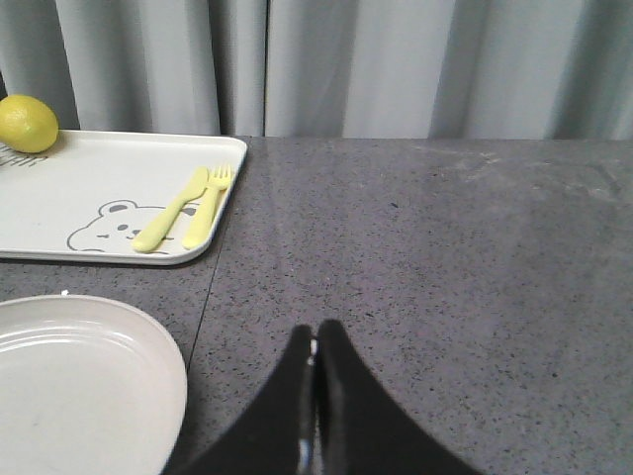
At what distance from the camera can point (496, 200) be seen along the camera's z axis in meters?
0.533

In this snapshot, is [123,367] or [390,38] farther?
[390,38]

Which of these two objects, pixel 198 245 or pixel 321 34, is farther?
pixel 321 34

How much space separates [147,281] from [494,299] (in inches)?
10.95

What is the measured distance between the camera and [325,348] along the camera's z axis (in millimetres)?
98

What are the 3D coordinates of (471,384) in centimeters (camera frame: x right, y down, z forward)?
(10.1, 10.2, 31.4)

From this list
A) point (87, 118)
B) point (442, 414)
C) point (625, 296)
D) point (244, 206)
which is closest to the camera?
point (442, 414)

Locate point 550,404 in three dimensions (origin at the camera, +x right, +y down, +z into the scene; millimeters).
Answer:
(146, 110, 303)

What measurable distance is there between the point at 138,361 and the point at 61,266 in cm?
15.0

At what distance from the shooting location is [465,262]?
43.0cm

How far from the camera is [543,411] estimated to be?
299 millimetres

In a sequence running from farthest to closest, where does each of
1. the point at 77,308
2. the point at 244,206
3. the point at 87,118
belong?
the point at 87,118, the point at 244,206, the point at 77,308

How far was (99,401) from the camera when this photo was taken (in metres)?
0.296

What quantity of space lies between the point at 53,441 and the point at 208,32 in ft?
1.655

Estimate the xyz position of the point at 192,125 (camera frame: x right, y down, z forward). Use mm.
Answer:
(-167, -139, 672)

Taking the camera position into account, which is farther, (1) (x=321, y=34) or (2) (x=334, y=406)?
(1) (x=321, y=34)

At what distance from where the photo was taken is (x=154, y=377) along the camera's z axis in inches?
11.76

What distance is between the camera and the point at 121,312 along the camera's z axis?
0.328 m

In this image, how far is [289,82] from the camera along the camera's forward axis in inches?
25.45

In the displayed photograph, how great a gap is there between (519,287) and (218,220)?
27.1 cm

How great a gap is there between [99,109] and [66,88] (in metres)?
0.063

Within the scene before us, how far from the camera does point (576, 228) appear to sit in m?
0.487

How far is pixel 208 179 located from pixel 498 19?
0.423m
